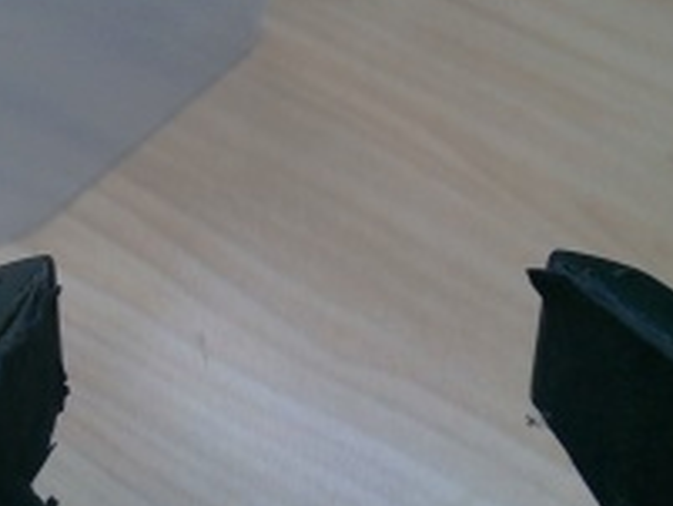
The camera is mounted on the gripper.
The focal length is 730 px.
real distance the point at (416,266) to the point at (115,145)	11.1 centimetres.
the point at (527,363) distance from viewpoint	23.4 centimetres.
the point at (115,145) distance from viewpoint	24.5 centimetres.
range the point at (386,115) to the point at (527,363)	11.5 centimetres.
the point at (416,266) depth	24.9 centimetres.
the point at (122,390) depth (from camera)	19.7 centimetres.
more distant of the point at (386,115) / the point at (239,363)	The point at (386,115).
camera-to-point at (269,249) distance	24.0 centimetres.
